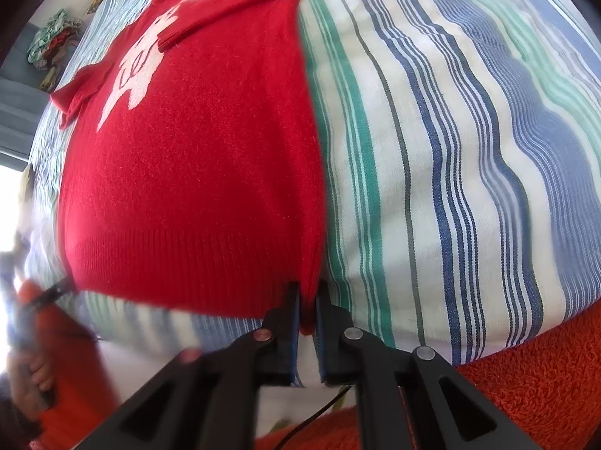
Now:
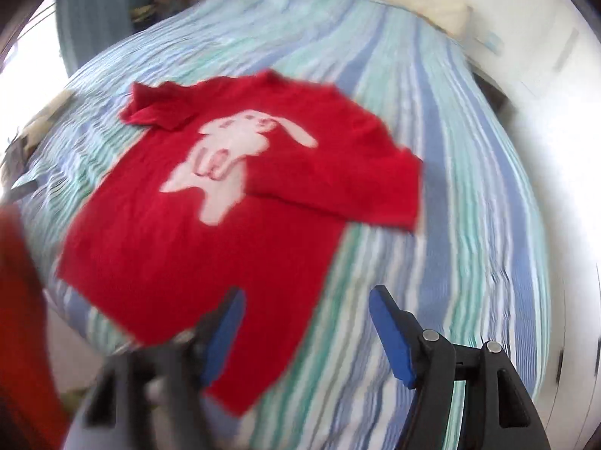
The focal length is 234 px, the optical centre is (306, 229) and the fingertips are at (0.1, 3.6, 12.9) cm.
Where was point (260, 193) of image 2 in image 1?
[179, 37]
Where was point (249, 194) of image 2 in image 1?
[168, 48]
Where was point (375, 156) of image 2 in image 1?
out of view
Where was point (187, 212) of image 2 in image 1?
[118, 117]
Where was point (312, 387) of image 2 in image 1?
[371, 187]
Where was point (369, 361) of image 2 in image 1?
[451, 109]
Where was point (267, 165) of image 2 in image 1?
[181, 23]
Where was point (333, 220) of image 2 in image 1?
out of view
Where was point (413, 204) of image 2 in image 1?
out of view
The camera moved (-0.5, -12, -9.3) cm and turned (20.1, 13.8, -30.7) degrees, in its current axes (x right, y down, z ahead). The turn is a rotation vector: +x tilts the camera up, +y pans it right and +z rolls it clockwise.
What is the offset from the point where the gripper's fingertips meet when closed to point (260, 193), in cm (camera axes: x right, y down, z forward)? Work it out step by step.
Match in image 1: (179, 37)
Lens distortion: too large to triangulate
Estimated depth ≈ 26.5 cm
Right of the camera ≈ -5.3 cm
Down from the camera ≈ -4.2 cm
From the fingertips = (right, down, depth) - fingertips = (-5.3, -4.2, 26.5) - (0.1, 3.6, 12.9) = (-5.4, -7.8, 13.6) cm
Would the fingertips close on that exact spot? no
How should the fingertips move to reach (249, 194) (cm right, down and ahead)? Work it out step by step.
Match in image 1: (168, 48)
Lens distortion: too large to triangulate
Estimated depth ≈ 26.2 cm
Right of the camera ≈ -6.6 cm
Down from the camera ≈ -4.1 cm
From the fingertips = (right, down, depth) - fingertips = (-6.6, -4.1, 26.2) - (0.1, 3.6, 12.9) = (-6.7, -7.7, 13.3) cm
Would the fingertips close on that exact spot? no
